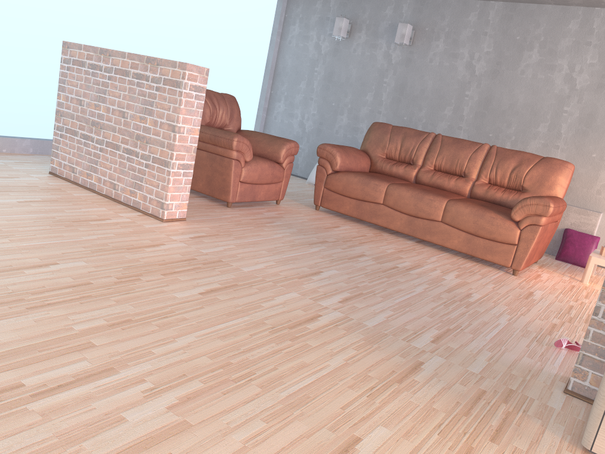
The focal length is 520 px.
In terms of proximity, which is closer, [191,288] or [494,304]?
[191,288]

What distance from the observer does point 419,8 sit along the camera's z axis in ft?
20.3

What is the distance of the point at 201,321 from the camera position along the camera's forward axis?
217 cm

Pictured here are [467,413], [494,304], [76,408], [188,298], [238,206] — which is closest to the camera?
[76,408]

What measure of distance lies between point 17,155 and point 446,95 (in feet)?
14.9

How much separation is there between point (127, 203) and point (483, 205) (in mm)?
2852

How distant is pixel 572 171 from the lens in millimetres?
4625

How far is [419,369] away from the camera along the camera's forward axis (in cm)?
215

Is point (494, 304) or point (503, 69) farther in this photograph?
point (503, 69)

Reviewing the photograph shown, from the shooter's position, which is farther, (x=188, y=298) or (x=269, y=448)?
(x=188, y=298)

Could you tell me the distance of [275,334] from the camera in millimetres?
2196

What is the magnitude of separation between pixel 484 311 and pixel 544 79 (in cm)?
349

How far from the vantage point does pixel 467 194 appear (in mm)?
4903

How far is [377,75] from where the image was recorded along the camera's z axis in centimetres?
655

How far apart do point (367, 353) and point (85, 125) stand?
2.93m

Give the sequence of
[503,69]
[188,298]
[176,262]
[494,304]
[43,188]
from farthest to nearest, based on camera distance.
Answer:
[503,69] → [43,188] → [494,304] → [176,262] → [188,298]

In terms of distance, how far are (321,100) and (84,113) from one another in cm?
371

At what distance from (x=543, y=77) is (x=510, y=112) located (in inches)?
18.4

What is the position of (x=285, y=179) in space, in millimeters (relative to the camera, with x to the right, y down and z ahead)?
(-159, -450, 4954)

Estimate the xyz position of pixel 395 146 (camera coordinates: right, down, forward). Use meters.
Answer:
(0.96, -0.82, 5.38)

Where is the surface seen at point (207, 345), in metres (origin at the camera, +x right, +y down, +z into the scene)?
(-0.36, 0.45, 1.98)

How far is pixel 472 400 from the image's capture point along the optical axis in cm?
198

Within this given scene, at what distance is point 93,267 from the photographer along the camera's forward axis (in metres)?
2.50
